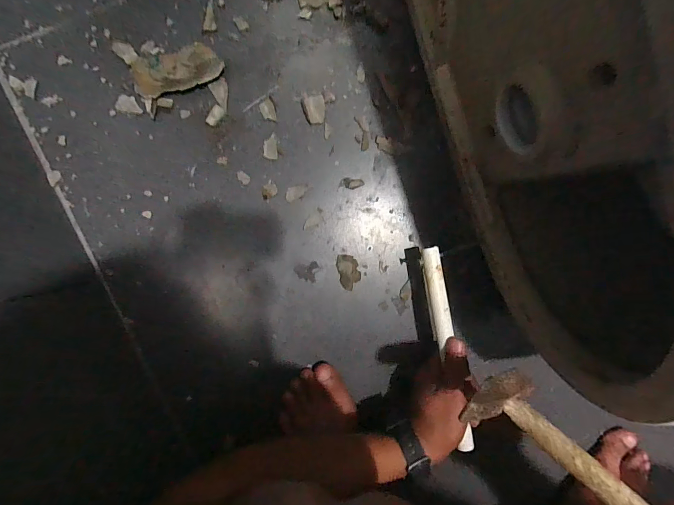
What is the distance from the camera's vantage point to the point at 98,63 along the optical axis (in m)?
0.416

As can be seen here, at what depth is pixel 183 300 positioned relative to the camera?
17.64 inches

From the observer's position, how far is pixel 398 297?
47.0 cm

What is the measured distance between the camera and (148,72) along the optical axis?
1.339 feet

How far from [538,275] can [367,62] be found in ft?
1.079

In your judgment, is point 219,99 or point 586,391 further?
point 219,99

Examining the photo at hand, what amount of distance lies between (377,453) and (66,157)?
47.5 centimetres

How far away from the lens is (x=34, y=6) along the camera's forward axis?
0.405 meters

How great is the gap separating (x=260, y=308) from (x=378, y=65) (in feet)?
1.102

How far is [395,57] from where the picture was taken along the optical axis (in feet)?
1.474

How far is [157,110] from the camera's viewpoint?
1.390ft

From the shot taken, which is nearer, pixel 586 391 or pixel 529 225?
pixel 586 391

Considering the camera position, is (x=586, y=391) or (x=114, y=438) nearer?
(x=586, y=391)

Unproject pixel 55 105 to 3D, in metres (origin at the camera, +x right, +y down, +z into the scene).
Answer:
(-0.321, -0.168, 0.414)

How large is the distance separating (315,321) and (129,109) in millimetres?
337

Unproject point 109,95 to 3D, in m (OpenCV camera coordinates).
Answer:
(-0.262, -0.181, 0.418)

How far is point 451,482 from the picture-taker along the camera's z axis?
47.3 centimetres

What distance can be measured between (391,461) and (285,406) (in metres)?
0.150

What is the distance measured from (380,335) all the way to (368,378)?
59 millimetres

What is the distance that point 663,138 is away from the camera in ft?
0.596

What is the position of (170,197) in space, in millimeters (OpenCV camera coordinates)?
(-200, -66, 438)
